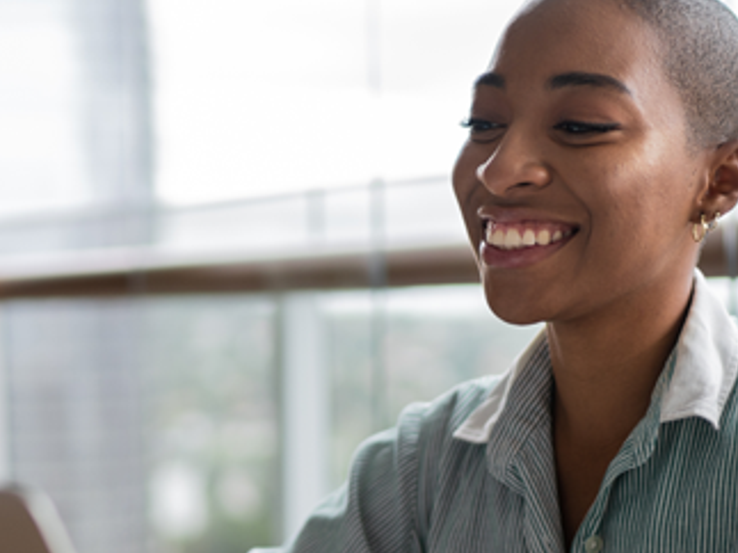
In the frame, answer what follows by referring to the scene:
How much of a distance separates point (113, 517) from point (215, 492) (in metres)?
0.42

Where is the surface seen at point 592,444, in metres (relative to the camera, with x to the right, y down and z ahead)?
(0.21, 0.15, 1.38)

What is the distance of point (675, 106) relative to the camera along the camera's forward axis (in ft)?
4.33

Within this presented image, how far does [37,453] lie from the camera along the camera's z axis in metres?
4.00

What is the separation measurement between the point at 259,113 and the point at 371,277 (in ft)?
1.75

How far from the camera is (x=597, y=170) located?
1.28m

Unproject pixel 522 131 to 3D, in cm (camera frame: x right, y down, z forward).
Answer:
(13, -12, 131)

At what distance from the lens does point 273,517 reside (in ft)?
10.8

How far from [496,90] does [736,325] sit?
0.30 m

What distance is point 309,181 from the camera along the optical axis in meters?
3.16

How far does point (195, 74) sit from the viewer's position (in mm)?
3481

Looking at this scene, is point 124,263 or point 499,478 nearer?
point 499,478

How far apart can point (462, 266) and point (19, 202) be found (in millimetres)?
1783

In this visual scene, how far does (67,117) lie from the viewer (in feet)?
12.9

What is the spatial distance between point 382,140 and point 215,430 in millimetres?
888

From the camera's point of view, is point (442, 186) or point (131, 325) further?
point (131, 325)

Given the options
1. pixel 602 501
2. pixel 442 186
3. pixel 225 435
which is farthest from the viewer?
pixel 225 435

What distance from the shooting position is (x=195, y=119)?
11.4 ft

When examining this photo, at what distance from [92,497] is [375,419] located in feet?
3.72

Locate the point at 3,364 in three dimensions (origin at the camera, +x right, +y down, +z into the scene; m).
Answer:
(-1.03, 0.25, 4.16)

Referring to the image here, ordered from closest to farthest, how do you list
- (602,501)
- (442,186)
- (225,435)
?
(602,501) → (442,186) → (225,435)

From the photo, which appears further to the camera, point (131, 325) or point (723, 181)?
point (131, 325)

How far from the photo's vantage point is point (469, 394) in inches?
58.6
